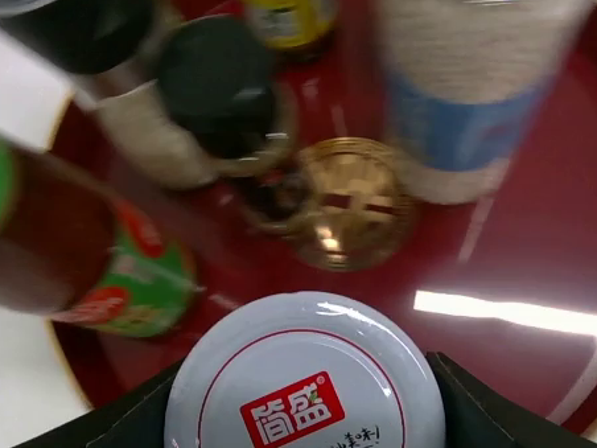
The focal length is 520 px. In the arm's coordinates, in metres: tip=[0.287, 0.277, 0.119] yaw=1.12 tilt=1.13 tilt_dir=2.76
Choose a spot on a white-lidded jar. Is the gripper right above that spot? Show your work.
White-lidded jar: at (304, 420)
Going straight down, the gripper lands at: (313, 366)
Gap right in the picture ≈ 0.006 m
Gap up in the picture ≈ -0.016 m
Picture right, in the arm's axes = (cos(yaw), sin(yaw)) = (cos(1.12), sin(1.12)) = (0.436, 0.900)
Picture up, in the arm's axes = (-sin(yaw), cos(yaw)) = (-0.900, 0.436)
Move = gap right × picture right + gap up × picture up = 0.006 × (0.436, 0.900) + (-0.016) × (-0.900, 0.436) = (0.017, -0.002) m
Goal = tip + move = (0.287, 0.277) + (0.017, -0.002) = (0.304, 0.275) m
Length of the move = √(0.017² + (-0.002)²) = 0.017 m
Lined up (within 0.02 m)? 0.017 < 0.02, so yes
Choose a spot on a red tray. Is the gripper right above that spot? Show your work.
Red tray: at (564, 268)
Going straight down, the gripper lands at: (313, 366)
Gap right in the picture ≈ 0.100 m
Gap up in the picture ≈ 0.054 m
Picture right, in the arm's axes = (cos(yaw), sin(yaw)) = (cos(1.12), sin(1.12)) = (0.436, 0.900)
Picture up, in the arm's axes = (-sin(yaw), cos(yaw)) = (-0.900, 0.436)
Move = gap right × picture right + gap up × picture up = 0.100 × (0.436, 0.900) + 0.054 × (-0.900, 0.436) = (-0.005, 0.114) m
Goal = tip + move = (0.287, 0.277) + (-0.005, 0.114) = (0.282, 0.391) m
Length of the move = √((-0.005)² + 0.114²) = 0.114 m
Lined up (within 0.02 m)? 0.114 ≥ 0.02, so no
